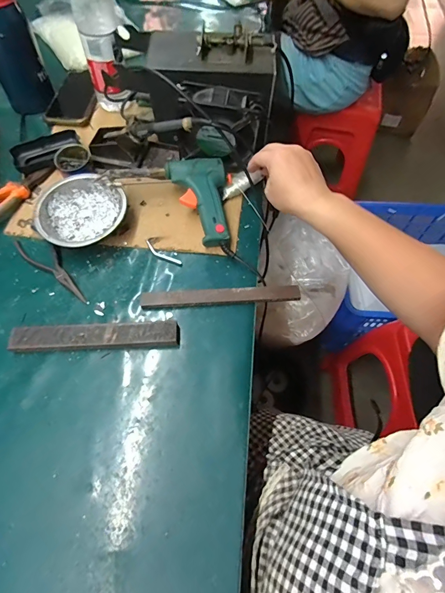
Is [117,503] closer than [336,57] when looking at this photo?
Yes

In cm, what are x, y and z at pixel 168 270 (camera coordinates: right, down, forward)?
(-7.9, -3.8, 48.4)

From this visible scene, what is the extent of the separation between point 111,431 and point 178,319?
0.155 m

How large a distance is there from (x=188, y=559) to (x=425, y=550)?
24.2 centimetres

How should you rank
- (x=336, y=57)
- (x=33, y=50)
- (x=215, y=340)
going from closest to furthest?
(x=215, y=340) → (x=33, y=50) → (x=336, y=57)

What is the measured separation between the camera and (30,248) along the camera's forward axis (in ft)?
1.634

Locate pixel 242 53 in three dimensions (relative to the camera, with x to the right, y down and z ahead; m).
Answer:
(0.028, -0.340, 0.469)

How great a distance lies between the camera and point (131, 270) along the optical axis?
19.08 inches

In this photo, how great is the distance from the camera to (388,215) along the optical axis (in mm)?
1117

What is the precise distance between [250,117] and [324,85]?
0.696 meters

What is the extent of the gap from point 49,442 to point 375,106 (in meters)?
1.269

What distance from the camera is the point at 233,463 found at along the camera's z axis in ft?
1.220

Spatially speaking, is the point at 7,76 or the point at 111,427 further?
the point at 7,76

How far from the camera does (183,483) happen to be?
14.30 inches

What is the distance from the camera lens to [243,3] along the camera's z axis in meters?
0.816

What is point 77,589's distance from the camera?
1.055ft

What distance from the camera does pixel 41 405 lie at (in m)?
0.397

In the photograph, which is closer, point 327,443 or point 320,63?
point 327,443

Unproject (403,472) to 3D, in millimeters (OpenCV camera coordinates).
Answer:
(113, 110, 208)

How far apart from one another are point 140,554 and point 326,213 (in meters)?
0.417

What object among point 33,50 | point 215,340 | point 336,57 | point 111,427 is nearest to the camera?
point 111,427

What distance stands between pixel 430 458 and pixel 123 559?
303 millimetres

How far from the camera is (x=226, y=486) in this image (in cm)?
36.3
